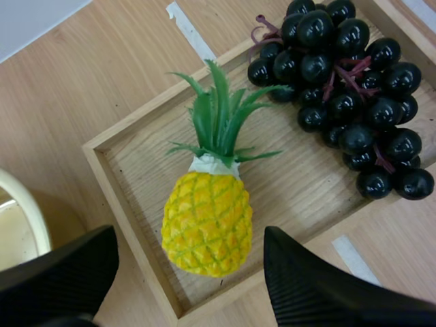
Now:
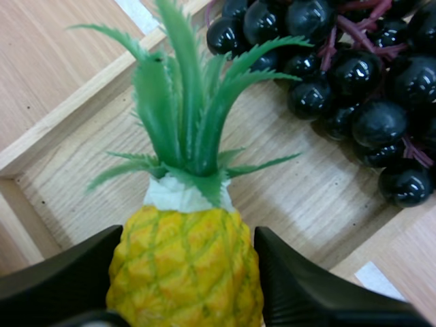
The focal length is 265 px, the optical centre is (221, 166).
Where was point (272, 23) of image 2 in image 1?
[292, 66]
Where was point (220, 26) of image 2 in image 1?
[257, 64]
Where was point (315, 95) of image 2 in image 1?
[316, 116]
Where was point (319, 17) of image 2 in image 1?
[321, 66]
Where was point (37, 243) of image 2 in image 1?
[116, 196]
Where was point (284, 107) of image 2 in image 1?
[296, 123]
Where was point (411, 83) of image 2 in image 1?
[377, 114]
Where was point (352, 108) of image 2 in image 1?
[342, 127]
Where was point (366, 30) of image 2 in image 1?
[355, 76]
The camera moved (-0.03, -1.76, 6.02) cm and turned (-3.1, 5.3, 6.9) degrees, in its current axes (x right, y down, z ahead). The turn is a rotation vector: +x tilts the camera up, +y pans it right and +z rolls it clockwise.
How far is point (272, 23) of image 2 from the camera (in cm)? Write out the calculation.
Same point in image 1: (292, 66)
Lens distortion: small
With the camera's turn undone = (292, 66) rotated by (3.1, -5.3, -6.9) degrees = (254, 45)
Disparity in y = 45 - 23 = 22 px
Pixels from centre = 45 - 166 = -121 px
Depth = (focal length * move down - pixels from centre * move ahead) / disparity = (265 * (-1.76) - (-121) * 6.02) / 22 = (-466.4 - (-728.42)) / 22 = 262.02 / 22 = 11.9 cm
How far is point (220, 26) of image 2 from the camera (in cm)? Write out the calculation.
Same point in image 1: (257, 64)
Lens distortion: small
With the camera's turn undone = (257, 64) rotated by (3.1, -5.3, -6.9) degrees = (219, 46)
Disparity in y = 46 - 26 = 20 px
Pixels from centre = 46 - 166 = -120 px
Depth = (focal length * move down - pixels from centre * move ahead) / disparity = (265 * (-1.76) - (-120) * 6.02) / 20 = (-466.4 - (-722.4)) / 20 = 256 / 20 = 12.8 cm
